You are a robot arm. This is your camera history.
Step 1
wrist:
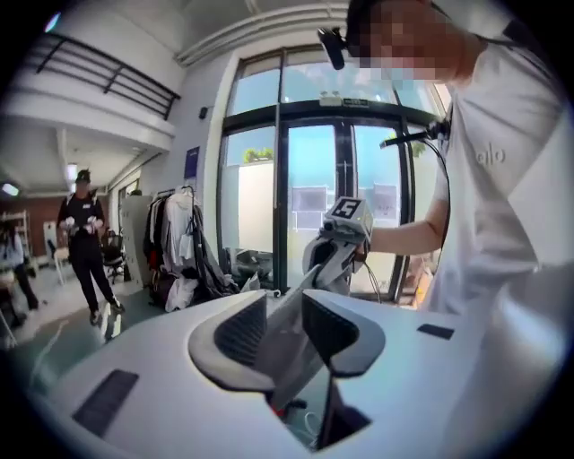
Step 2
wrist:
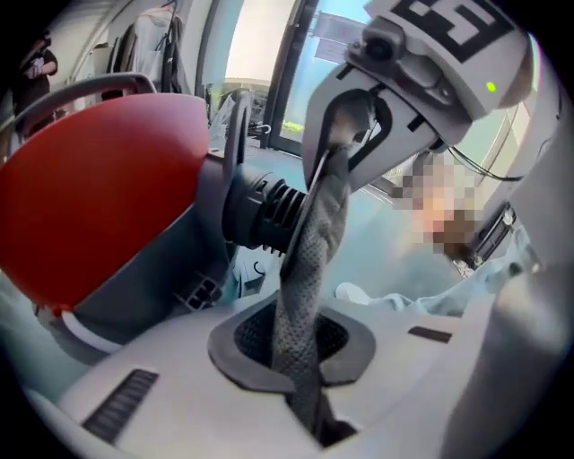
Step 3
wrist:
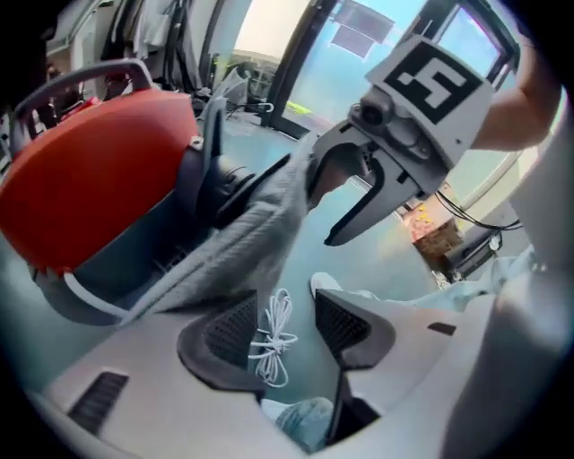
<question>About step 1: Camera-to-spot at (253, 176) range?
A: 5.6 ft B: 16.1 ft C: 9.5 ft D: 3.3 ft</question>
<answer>A</answer>
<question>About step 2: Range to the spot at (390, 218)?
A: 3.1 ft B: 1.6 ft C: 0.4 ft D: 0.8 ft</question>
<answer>A</answer>
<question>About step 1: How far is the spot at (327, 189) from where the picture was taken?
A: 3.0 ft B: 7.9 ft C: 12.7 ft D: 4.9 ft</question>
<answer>D</answer>
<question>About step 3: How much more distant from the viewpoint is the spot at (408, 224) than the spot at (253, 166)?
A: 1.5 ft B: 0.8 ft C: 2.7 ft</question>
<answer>A</answer>
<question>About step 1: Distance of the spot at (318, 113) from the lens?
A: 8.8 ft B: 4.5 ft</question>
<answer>B</answer>
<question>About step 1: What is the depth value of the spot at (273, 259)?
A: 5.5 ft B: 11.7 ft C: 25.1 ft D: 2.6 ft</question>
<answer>A</answer>
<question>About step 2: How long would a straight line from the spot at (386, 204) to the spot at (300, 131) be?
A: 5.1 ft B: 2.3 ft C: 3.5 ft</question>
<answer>C</answer>
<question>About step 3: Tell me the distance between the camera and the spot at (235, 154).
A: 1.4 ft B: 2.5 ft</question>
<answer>B</answer>
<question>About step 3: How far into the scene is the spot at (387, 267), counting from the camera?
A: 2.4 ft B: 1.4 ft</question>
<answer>A</answer>
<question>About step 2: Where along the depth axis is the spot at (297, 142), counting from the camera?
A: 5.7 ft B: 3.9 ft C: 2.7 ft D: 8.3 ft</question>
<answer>B</answer>
